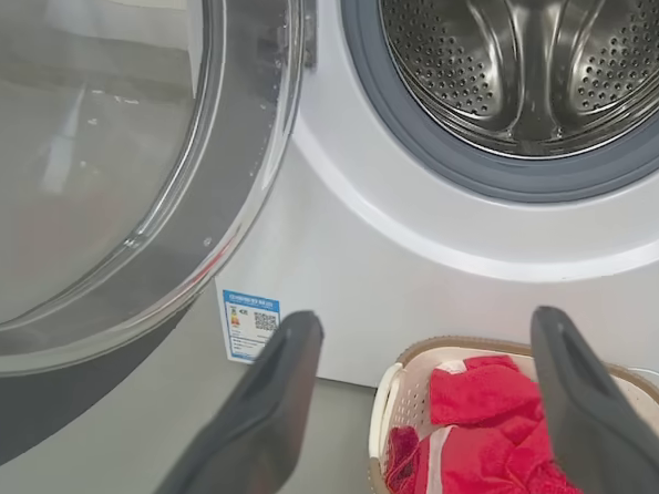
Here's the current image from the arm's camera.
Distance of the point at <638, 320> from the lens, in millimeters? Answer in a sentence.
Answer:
In camera coordinates, the point at <638, 320> has a depth of 492 millimeters.
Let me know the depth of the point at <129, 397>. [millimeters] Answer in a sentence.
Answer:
From the viewpoint of this photo, the point at <129, 397> is 670 millimeters away.
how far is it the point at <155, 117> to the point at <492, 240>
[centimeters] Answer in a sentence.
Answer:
The actual distance between the point at <155, 117> and the point at <492, 240> is close to 31.9 centimeters.
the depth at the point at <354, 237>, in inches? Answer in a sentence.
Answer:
From the lens, the point at <354, 237> is about 21.1 inches away.
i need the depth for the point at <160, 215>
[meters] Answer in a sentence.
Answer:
From the lens, the point at <160, 215> is about 0.360 meters away.
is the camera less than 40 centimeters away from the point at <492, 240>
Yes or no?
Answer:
No.
